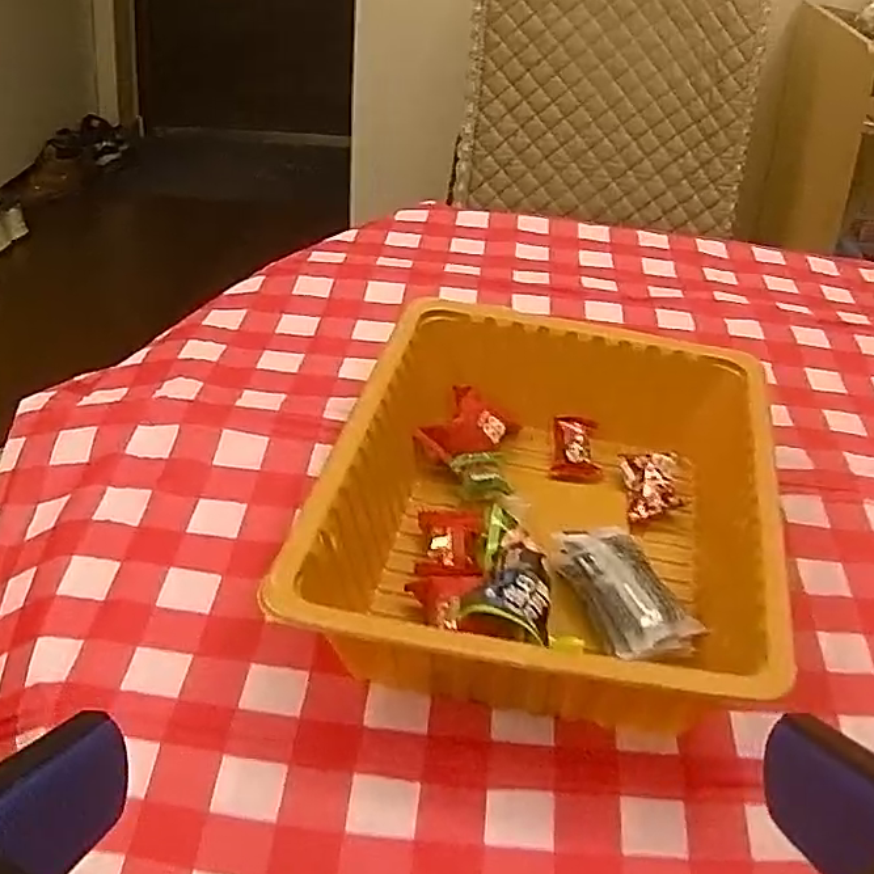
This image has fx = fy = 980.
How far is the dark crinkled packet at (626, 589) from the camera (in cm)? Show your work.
Actual size ≈ 4.1 cm
Endpoints: (586, 621), (653, 569)
Size in pixels = √((653 - 586)² + (621 - 569)²) = 85 px
Depth = focal length · actual size / size in pixels = 980 · 4.1 / 85 = 47.3 cm
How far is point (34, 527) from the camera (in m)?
0.52
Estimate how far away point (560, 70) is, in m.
1.31
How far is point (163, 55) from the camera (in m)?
3.12
